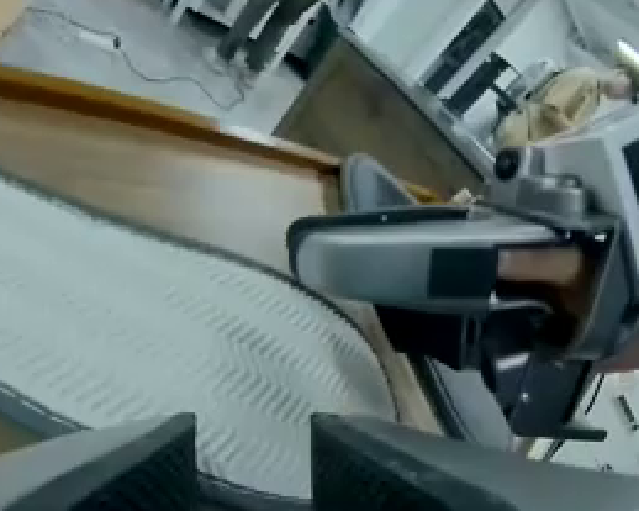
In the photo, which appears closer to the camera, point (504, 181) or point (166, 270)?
point (166, 270)

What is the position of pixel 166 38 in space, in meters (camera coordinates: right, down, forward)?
(-0.912, -1.366, 1.979)

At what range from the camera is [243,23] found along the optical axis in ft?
6.49

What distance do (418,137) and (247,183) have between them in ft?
1.22

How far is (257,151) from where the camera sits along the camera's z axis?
26.7 centimetres

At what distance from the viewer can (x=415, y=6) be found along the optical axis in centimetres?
352.1

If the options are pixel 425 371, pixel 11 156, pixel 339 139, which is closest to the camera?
pixel 11 156

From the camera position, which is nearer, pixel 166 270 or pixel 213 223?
pixel 166 270

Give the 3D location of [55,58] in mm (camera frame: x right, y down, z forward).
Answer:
(-1074, -837, 1193)

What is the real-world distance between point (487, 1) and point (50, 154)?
5.09 meters

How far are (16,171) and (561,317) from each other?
25.2cm

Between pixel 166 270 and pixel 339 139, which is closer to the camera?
pixel 166 270

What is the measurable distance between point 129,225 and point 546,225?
0.603 feet

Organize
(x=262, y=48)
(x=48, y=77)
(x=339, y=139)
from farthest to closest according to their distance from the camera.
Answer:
1. (x=262, y=48)
2. (x=339, y=139)
3. (x=48, y=77)

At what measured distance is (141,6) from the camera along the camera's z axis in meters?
2.10

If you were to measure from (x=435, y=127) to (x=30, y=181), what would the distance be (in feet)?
1.65

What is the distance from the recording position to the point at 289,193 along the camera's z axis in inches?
10.73

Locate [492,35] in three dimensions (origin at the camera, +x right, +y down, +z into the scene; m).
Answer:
(2.244, -2.686, 4.178)

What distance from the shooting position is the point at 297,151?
293 mm

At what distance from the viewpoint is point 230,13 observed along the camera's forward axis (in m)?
2.42

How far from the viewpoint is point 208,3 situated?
2306mm

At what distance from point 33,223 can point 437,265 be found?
16.7cm

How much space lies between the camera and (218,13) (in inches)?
93.64
